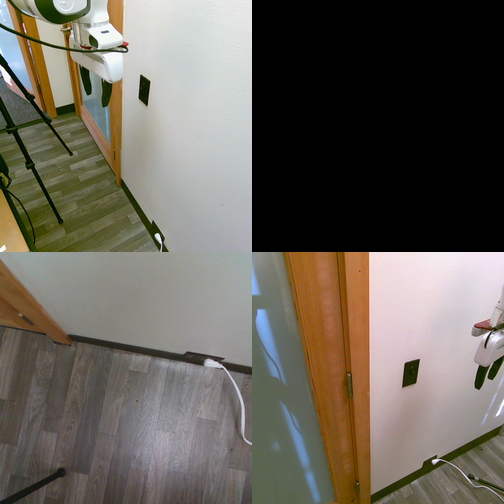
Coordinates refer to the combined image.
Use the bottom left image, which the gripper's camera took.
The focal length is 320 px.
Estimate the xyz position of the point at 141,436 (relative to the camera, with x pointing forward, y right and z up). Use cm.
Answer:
(112.2, 5.3, -20.6)

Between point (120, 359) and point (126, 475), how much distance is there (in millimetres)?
409

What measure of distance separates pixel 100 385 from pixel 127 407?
0.402 feet

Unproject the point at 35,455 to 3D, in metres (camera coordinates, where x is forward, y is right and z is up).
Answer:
(1.130, -0.318, -0.276)

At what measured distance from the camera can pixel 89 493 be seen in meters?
1.119

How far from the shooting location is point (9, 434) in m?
1.136

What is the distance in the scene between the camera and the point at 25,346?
114.8 centimetres

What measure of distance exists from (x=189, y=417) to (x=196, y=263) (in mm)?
778

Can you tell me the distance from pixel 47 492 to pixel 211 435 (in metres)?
0.605

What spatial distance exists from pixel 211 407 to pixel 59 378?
54.8 centimetres

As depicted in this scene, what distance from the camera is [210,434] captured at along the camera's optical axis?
44.10 inches

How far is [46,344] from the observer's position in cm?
114.7

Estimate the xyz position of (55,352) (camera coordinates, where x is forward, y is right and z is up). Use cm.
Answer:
(114.5, -25.5, 9.2)

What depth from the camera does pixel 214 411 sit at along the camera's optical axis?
1123 mm

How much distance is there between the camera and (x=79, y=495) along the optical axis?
111.9cm

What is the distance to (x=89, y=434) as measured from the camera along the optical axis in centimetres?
112.8

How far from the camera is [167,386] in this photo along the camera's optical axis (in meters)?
1.127

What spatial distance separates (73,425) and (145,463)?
286 mm
